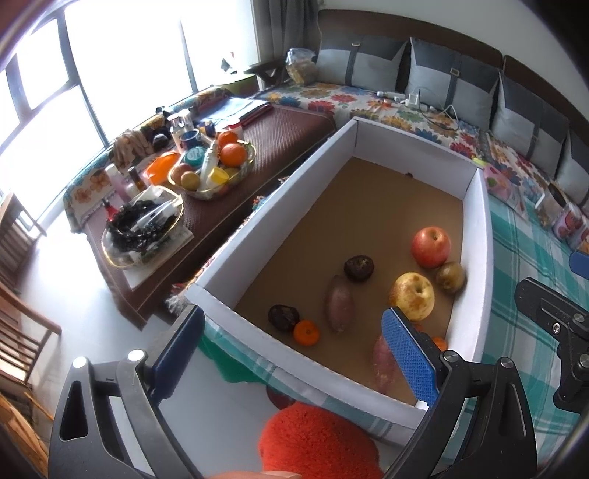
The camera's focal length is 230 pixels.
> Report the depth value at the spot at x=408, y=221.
37.2 cm
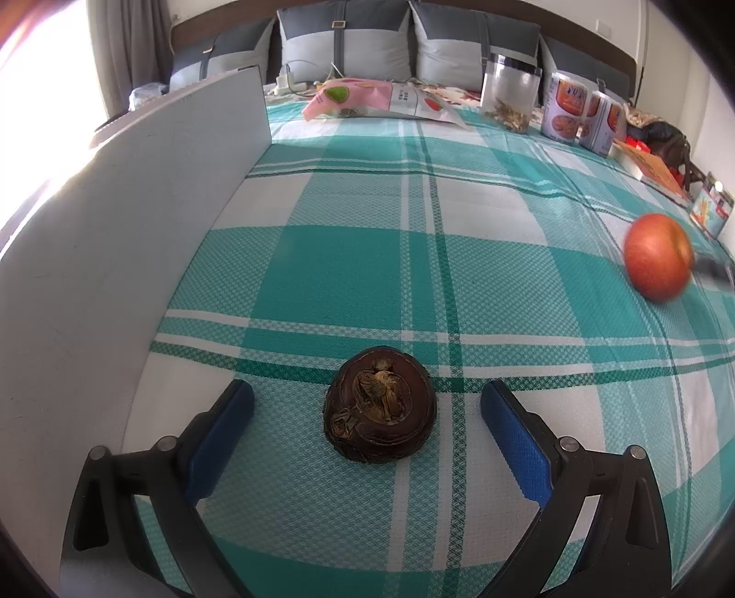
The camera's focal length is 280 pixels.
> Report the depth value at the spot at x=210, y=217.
17.7 cm
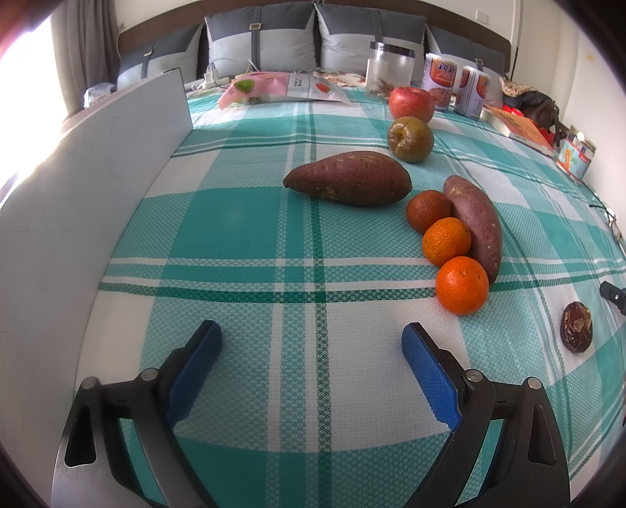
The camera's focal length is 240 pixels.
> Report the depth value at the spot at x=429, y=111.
25.1 cm
